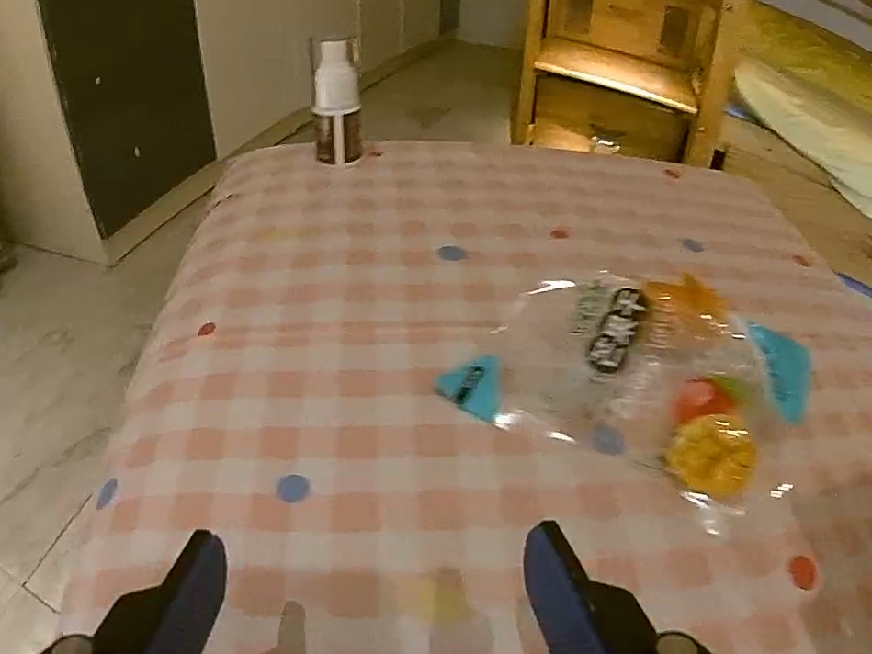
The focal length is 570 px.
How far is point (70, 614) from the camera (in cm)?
17.2
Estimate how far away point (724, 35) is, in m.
0.848
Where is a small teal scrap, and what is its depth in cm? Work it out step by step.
Pixel: (469, 385)
Edge pixels: (437, 391), (500, 388)
Apparent span = √((500 − 437)² + (391 − 388)²) = 63 px
True span ≈ 2.6 cm
Depth = focal length × true span / apparent span = 570 × 2.6 / 63 = 23.5 cm
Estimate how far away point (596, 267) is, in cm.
28.9
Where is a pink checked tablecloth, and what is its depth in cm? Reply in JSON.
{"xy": [376, 425], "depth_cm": 21.6}
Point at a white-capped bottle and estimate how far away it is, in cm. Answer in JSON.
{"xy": [337, 105], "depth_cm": 33.8}
